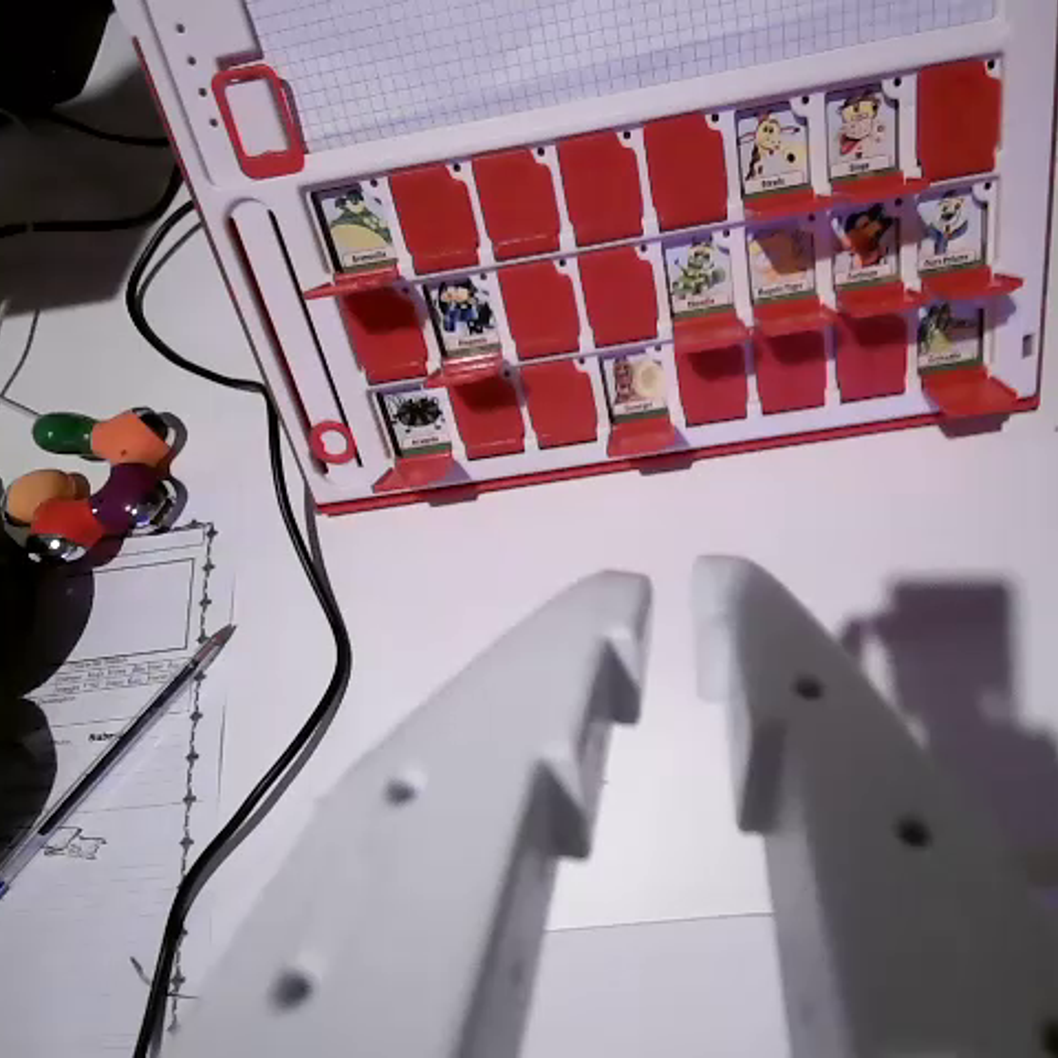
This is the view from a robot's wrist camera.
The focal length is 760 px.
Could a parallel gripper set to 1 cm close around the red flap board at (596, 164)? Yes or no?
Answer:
No
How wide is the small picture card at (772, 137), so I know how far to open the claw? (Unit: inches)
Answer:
My estimate is 1 in.
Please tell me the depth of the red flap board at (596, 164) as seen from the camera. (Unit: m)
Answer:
Around 0.27 m.
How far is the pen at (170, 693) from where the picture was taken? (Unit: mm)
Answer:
The pen at (170, 693) sits about 327 mm away.
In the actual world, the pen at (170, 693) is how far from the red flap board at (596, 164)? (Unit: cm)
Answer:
The distance is about 28 cm.
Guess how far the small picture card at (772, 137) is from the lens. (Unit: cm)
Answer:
The camera is 27 cm from the small picture card at (772, 137).
